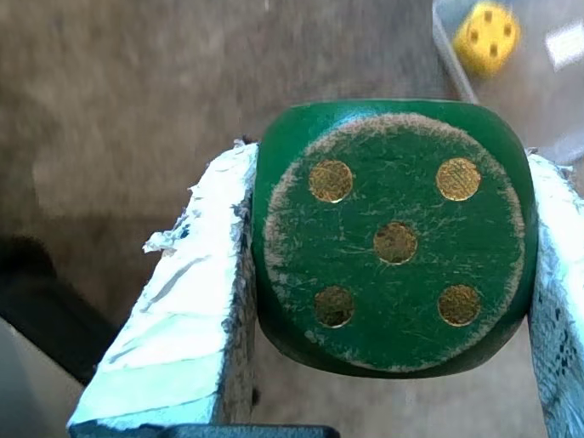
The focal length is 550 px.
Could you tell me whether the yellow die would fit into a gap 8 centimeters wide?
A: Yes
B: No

A: Yes

